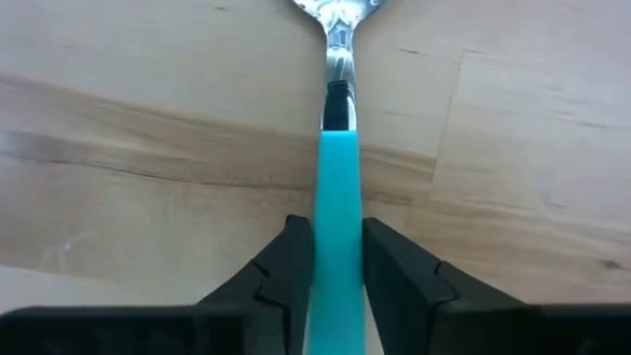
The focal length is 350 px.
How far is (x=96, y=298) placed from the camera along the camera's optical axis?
0.097m

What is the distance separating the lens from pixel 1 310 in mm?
96

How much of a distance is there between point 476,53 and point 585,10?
3.0 cm

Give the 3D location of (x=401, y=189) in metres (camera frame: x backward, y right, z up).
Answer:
(-0.096, 0.023, -0.003)

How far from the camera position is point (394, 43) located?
0.088m

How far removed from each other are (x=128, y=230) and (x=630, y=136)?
140 mm

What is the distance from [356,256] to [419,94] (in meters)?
0.045

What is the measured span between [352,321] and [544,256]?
0.060m

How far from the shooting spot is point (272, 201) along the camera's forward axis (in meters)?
0.094

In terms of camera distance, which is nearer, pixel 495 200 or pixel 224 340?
pixel 224 340

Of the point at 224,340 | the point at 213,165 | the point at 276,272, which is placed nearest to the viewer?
the point at 224,340

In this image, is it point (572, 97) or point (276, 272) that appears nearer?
point (276, 272)

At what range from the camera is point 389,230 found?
0.095 metres

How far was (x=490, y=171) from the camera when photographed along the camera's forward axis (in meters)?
0.096

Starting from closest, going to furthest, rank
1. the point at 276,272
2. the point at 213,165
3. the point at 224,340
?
the point at 224,340 < the point at 276,272 < the point at 213,165

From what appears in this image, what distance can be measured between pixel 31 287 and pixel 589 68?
163mm

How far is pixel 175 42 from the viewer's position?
85mm

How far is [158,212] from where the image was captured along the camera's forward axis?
0.304ft

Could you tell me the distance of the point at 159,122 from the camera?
3.49 inches

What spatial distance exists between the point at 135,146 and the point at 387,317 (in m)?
0.076

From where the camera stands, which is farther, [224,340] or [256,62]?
[256,62]

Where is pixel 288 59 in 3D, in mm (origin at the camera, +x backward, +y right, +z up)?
(-86, -7, 29)

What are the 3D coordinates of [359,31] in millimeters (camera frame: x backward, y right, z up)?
(-87, 11, 36)
